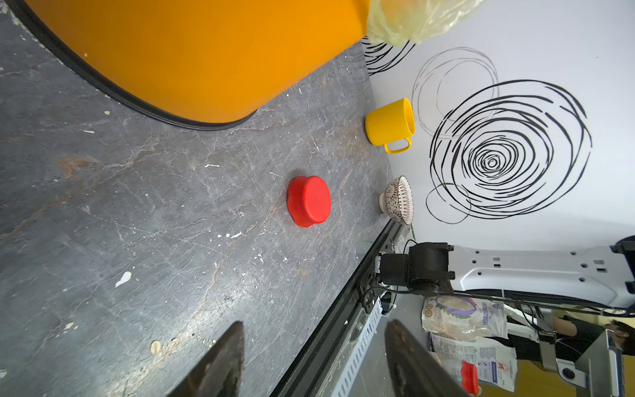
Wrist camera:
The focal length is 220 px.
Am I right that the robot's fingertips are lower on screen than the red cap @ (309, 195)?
yes
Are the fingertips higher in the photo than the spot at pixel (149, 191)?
no
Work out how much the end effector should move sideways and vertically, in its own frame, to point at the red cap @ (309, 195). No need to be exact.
left by 1 cm / down by 4 cm
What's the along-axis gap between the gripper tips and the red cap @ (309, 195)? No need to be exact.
21 cm
